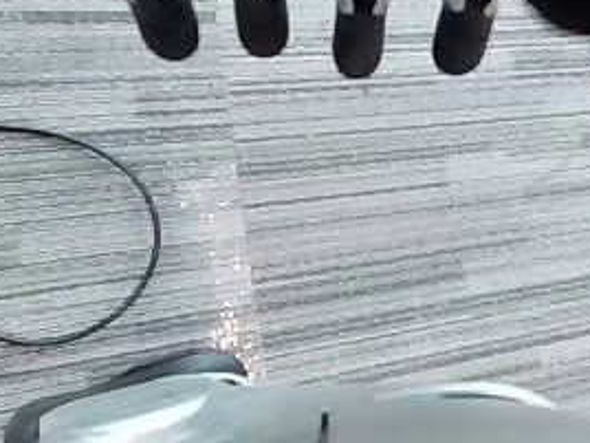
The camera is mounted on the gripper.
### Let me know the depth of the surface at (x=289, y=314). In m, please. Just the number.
0.628

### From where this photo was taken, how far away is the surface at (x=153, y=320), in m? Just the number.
0.601

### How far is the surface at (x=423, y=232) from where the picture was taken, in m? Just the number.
0.665

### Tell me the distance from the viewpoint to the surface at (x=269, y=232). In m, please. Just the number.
0.629

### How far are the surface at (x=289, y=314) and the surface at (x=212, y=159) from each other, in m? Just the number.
0.160

